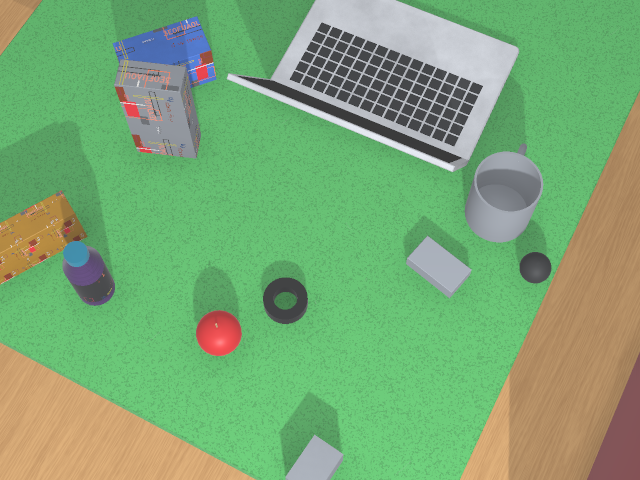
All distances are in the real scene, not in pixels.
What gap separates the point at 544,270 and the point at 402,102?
0.328 metres

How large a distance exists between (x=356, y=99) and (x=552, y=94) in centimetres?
29.2

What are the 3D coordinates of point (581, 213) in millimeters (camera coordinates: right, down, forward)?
(368, -37, 1432)

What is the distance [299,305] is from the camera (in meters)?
1.359

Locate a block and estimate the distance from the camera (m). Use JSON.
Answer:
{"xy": [438, 266], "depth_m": 1.376}

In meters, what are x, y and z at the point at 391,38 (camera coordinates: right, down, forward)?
(0.108, -0.304, 1.532)

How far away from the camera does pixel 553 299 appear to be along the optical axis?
7.095 ft

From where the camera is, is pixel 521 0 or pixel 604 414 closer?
pixel 521 0

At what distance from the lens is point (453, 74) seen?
150.6 cm

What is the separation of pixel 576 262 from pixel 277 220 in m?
0.985

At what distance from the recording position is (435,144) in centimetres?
146.2

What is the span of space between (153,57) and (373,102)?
0.323m

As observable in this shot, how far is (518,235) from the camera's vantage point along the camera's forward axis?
1414 mm

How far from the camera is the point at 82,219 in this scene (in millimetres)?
1430

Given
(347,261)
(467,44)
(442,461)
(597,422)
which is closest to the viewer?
(442,461)

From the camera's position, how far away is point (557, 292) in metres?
2.169

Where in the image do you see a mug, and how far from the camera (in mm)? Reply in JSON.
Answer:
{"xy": [504, 192], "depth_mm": 1441}

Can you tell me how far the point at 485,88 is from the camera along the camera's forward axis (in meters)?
1.498

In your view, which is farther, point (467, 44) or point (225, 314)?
point (467, 44)
